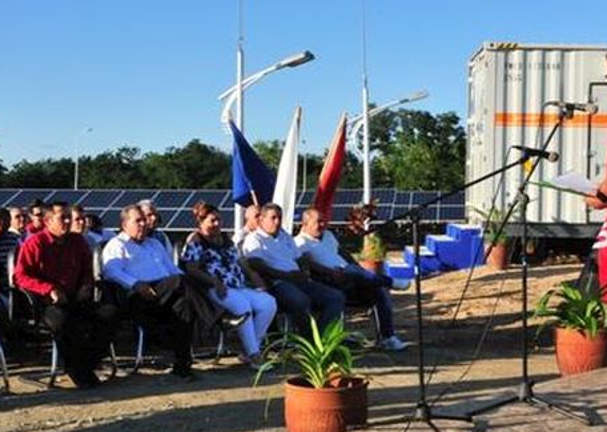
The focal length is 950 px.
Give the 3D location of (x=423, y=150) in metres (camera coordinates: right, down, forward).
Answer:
(4.98, -2.73, 39.52)

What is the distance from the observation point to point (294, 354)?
522 centimetres

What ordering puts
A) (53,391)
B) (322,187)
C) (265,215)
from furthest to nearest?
(322,187)
(265,215)
(53,391)

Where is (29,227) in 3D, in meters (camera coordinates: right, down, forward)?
(-3.01, 0.13, 10.44)

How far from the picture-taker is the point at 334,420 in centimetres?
468

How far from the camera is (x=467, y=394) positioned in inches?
267

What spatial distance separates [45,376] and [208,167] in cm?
5469

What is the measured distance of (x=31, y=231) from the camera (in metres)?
10.3

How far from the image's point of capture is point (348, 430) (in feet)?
15.4

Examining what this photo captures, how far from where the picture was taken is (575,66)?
47.4ft

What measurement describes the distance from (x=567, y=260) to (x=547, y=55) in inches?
127

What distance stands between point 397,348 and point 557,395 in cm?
338

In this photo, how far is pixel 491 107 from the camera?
570 inches

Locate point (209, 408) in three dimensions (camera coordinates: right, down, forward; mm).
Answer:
(-626, 1280, 6389)

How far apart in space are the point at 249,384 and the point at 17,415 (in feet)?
5.81

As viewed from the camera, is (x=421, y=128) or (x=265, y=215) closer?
(x=265, y=215)

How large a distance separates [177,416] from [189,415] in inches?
3.1

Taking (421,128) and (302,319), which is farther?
(421,128)

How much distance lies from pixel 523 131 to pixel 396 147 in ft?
92.1

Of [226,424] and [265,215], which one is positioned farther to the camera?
[265,215]

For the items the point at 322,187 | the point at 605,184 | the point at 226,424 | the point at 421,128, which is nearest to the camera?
the point at 605,184

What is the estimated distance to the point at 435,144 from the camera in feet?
144

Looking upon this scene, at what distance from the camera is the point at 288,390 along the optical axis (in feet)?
15.8
